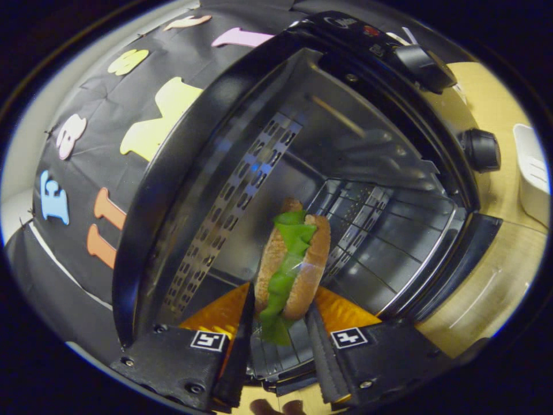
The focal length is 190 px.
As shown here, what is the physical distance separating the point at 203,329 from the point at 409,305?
0.430 ft

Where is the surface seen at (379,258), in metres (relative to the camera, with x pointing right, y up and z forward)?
(0.090, -0.050, 0.138)

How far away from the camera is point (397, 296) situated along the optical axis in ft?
0.322

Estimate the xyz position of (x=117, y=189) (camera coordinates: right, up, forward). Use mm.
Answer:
(-520, 72, 433)

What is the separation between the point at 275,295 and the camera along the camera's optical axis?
0.314 ft

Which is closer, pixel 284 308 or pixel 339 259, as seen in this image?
pixel 284 308

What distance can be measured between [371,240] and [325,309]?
0.098m

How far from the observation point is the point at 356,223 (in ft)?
0.566

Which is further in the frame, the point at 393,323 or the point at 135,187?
the point at 135,187

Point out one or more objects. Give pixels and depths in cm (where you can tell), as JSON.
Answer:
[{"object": "rack", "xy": [359, 241], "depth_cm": 17.1}, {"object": "open oven", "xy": [359, 190]}, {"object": "sandwich", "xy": [292, 268], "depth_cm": 9.6}]

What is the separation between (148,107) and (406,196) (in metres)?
0.724

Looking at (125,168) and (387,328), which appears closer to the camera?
(387,328)

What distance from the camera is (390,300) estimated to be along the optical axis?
10.2cm

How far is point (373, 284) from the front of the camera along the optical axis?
0.418ft

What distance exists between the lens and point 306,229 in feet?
0.334

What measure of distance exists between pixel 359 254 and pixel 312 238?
0.095 m

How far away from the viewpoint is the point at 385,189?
160mm

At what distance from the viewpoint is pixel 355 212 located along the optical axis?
0.179m
